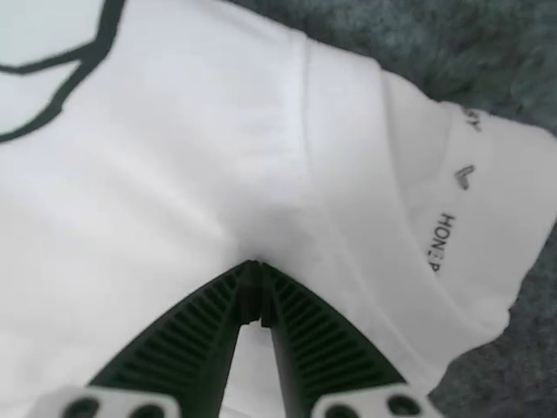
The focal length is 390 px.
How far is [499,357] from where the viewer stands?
14.1 cm

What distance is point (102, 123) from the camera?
13.5 centimetres

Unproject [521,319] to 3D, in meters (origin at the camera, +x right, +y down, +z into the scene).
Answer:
(0.086, 0.040, 0.138)

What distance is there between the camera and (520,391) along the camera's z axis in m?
0.145

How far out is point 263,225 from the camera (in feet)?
0.453

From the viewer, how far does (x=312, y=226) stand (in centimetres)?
13.6

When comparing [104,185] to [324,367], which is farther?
[104,185]

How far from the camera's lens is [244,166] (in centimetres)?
13.3

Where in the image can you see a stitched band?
[364, 183]

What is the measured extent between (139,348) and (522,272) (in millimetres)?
124

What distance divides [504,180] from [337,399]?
0.091m

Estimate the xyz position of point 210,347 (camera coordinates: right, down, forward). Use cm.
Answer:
(-1.8, 3.8, 10.7)

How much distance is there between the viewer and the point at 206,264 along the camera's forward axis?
145 mm

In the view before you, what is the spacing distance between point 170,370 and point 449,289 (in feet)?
0.310

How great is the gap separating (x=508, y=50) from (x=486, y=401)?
122 mm

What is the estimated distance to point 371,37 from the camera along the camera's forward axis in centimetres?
11.4

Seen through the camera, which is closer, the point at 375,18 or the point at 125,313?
the point at 375,18

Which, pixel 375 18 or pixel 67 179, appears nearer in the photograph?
pixel 375 18
